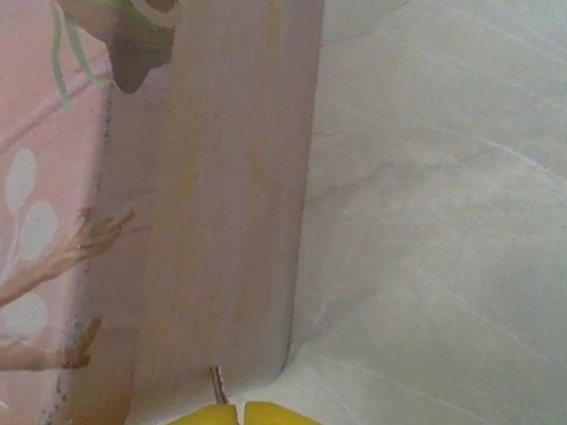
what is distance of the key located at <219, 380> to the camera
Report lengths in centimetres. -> 11.2 cm
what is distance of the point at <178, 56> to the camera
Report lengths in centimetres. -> 9.4 cm
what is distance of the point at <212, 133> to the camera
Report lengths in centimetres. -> 10.5 cm
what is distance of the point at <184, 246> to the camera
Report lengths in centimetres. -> 9.8 cm
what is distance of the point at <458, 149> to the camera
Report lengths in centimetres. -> 14.1 cm
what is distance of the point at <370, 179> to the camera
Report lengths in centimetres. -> 14.8 cm
